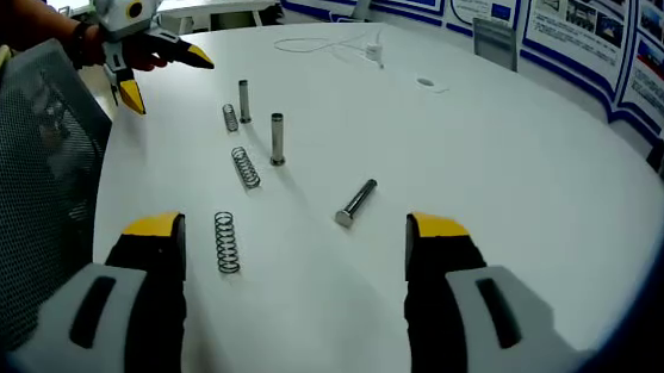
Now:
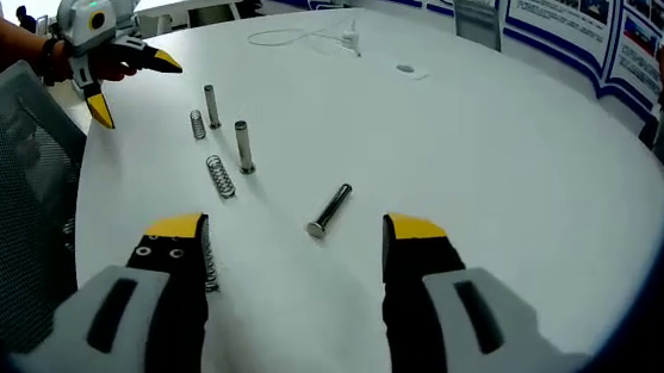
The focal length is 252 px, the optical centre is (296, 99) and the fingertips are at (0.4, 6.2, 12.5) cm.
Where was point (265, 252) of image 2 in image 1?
[291, 239]
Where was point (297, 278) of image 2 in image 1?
[322, 266]
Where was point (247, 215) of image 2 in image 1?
[273, 204]
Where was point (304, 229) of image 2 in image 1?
[332, 218]
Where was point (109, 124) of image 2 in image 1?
[140, 109]
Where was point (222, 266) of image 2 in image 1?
[245, 253]
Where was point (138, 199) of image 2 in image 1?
[161, 185]
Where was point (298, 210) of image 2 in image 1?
[326, 201]
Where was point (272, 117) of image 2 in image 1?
[300, 117]
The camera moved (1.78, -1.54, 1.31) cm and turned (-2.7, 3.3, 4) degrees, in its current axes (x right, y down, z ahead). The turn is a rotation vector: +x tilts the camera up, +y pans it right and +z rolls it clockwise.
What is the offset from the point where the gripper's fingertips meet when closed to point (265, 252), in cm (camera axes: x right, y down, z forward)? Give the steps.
Same point in image 1: (291, 239)
Lens distortion: too large to triangulate
Depth by eye ≈ 17.0 cm
Right of the camera ≈ -2.4 cm
Down from the camera ≈ 11.9 cm
Offset = (right, down, depth) - fingertips = (-2.4, 11.9, 17.0) - (0.4, 6.2, 12.5) = (-2.8, 5.7, 4.5) cm
Would closing now pinch that exact spot? no
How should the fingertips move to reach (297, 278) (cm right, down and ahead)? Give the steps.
Same point in image 1: (322, 266)
Lens distortion: too large to triangulate
Depth by eye ≈ 15.0 cm
Right of the camera ≈ 0.1 cm
Down from the camera ≈ 13.0 cm
Offset = (right, down, depth) - fingertips = (0.1, 13.0, 15.0) - (0.4, 6.2, 12.5) = (-0.3, 6.8, 2.5) cm
Would closing now pinch that exact spot? no
